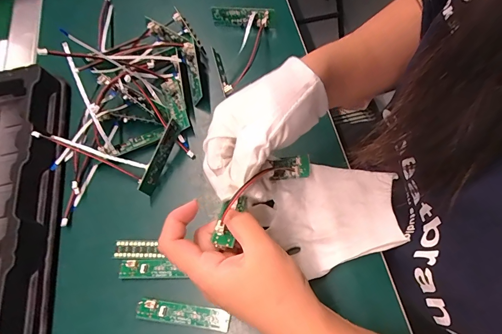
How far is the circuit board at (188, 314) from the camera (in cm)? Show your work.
Opposite edges: (136, 307), (229, 321)
True span ≈ 8.3 cm
Span in pixels = √((229 − 136)² + (321 − 307)²) = 94 px
Focal length ≈ 330 px
Depth = focal length × true span ÷ span in pixels = 330 × 8.3 ÷ 94 = 29.1 cm
